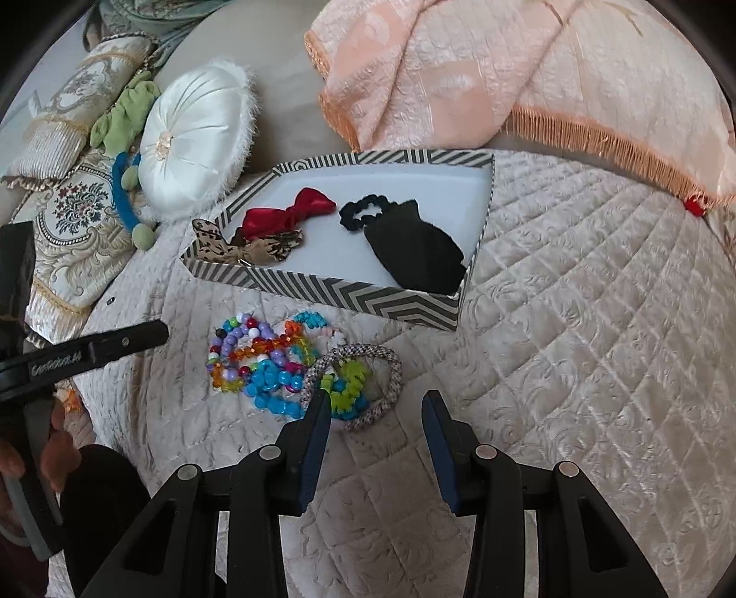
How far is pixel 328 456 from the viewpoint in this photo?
0.497 feet

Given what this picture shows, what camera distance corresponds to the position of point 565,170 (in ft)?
0.928

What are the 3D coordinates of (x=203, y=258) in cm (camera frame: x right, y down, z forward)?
(-19.5, -7.9, 28.3)

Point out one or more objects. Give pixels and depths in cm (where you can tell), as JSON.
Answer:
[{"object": "small red bead", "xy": [695, 205]}, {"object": "grey braided bracelet", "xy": [395, 365]}, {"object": "striped tray", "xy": [350, 295], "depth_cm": 19.5}]

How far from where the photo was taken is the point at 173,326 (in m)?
0.271

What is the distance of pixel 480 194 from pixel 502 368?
8.12 inches

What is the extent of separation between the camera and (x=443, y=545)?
0.107 m

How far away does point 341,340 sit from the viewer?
0.632ft

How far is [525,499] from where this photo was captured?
0.060m

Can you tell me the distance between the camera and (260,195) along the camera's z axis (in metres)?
0.378

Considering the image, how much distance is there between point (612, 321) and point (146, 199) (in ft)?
2.877

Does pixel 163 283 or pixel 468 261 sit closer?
pixel 468 261

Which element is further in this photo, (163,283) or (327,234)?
(163,283)

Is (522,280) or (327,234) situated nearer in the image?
(522,280)

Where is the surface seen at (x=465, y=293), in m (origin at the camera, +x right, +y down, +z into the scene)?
(0.071, -0.025, 0.202)

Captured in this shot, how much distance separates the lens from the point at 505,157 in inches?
12.98

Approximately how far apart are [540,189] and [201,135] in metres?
0.566

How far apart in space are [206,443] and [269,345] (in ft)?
0.298
